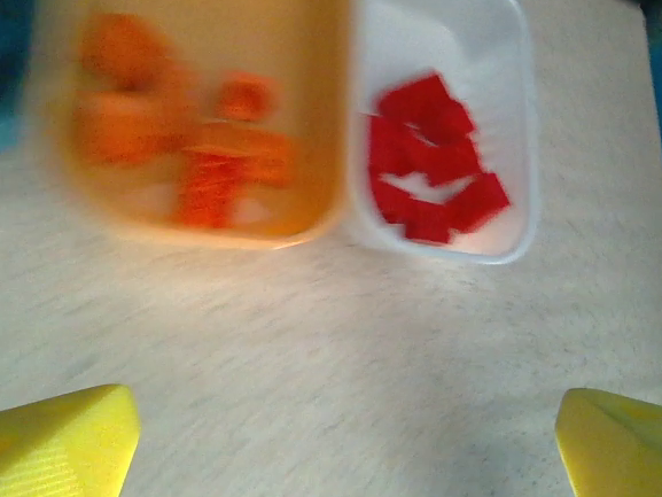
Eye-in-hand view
- which of the white tray at pixel x=523, y=144 and the yellow-orange tray at pixel x=335, y=109 does the camera see from farther away
= white tray
- When you look at this picture and think about how far things are from the camera, which would you say is nearer, the spot at x=351, y=494 or the spot at x=581, y=15?
= spot at x=351, y=494
- Find the distance between the spot at x=528, y=360 and the camera. Use cm. Leave out the unit.
= 40.8
- How much is the distance from the yellow-orange tray at pixel x=335, y=109 to the white tray at pixel x=523, y=144? Use cm. Leave out the unit.
= 16.7
- From where this photo was taken, how far away is the spot at x=409, y=157? Use cm. Leave out the unit.
= 33.7
- Estimate the camera's range to the spot at x=460, y=363. Use cm. Leave out the unit.
= 37.3
- Range to the spot at x=648, y=456? Use cm. Leave out the unit.
= 6.6
